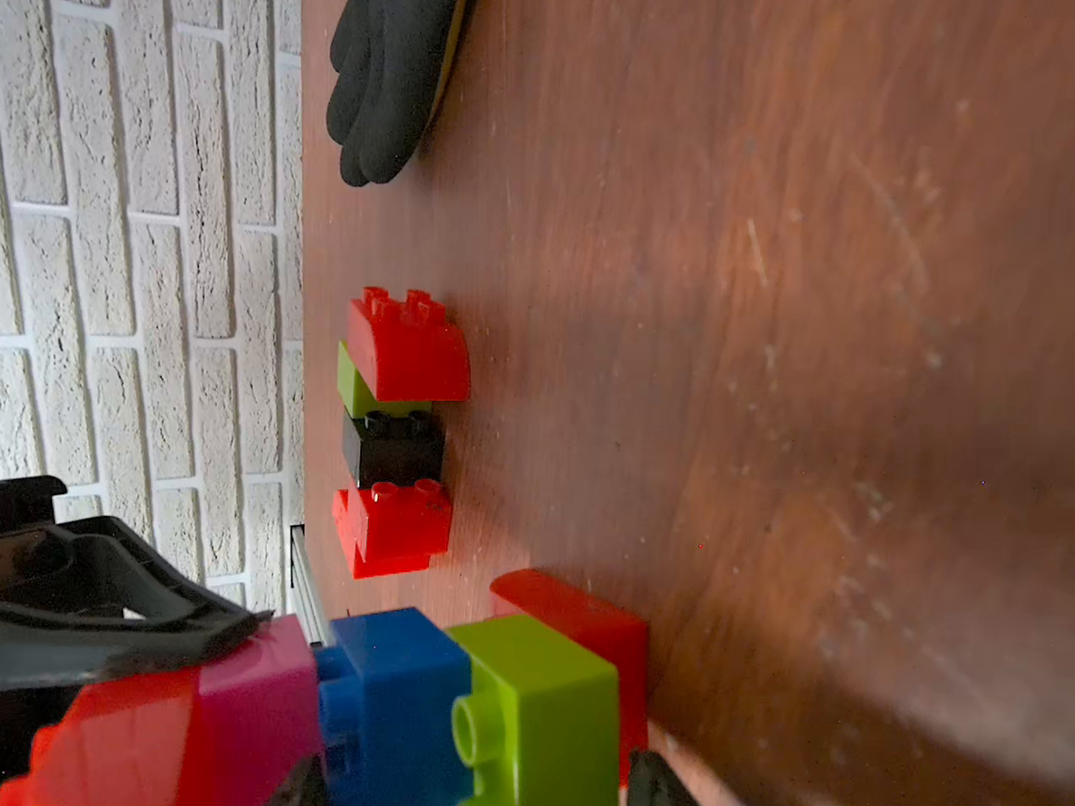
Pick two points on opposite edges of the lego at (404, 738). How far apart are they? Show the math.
Physical size ≈ 2.1 cm
Edges: (326, 745), (450, 734)
Size in the image = √((450 - 326)² + (745 - 734)²) = 124 px
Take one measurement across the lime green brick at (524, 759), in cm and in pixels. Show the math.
Physical size ≈ 2.5 cm
Edges: (464, 762), (617, 756)
Size in the image = √((617 - 464)² + (762 - 756)²) = 153 px
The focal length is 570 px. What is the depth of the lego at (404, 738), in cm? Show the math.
Distance = focal length · physical size / size in the image = 570 · 2.1 / 124 = 9.7 cm
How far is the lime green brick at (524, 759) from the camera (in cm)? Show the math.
Distance = focal length · physical size / size in the image = 570 · 2.5 / 153 = 9.3 cm
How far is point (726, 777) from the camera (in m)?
0.094
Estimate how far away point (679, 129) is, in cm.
9.3
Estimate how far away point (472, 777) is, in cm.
9.9
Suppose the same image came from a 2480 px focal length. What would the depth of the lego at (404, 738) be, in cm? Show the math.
Distance = focal length · physical size / size in the image = 2480 · 2.1 / 124 = 42.0 cm
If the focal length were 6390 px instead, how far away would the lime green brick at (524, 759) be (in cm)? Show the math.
Distance = focal length · physical size / size in the image = 6390 · 2.5 / 153 = 104.4 cm
